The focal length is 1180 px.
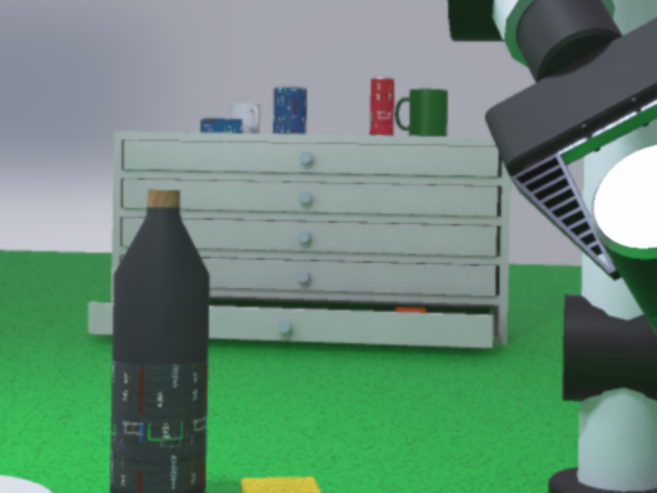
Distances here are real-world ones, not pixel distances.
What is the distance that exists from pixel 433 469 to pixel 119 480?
1.333 ft

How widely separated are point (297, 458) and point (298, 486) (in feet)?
0.866

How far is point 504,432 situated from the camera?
1561 millimetres

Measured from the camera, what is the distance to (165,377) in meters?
1.071

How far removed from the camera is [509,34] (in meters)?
0.808

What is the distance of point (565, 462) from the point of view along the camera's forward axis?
1.392 meters

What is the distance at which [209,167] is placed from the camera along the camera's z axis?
2.543m

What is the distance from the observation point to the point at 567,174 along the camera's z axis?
2.355 ft

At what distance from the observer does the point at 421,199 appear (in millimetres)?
2476

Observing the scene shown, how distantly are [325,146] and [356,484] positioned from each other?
1313 mm

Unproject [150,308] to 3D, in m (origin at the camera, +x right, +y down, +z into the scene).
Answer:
(-0.159, 0.055, 1.067)

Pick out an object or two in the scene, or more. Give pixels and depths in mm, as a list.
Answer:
- bottle [159, 377]: 1070 mm

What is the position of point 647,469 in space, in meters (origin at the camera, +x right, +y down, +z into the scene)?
(0.304, 0.213, 1.123)

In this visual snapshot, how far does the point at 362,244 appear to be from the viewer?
249.9cm

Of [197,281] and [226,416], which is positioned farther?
[226,416]

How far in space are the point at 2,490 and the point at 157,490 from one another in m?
0.206
